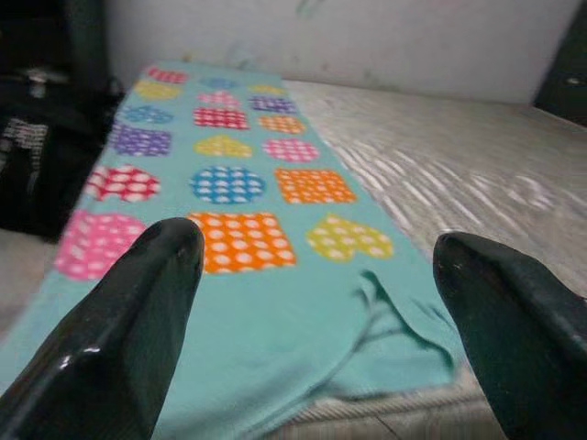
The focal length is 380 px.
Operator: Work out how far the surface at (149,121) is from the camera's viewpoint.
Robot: 81.8 centimeters
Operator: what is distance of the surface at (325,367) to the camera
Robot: 32.9 centimeters
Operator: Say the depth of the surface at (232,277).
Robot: 43.7 centimeters
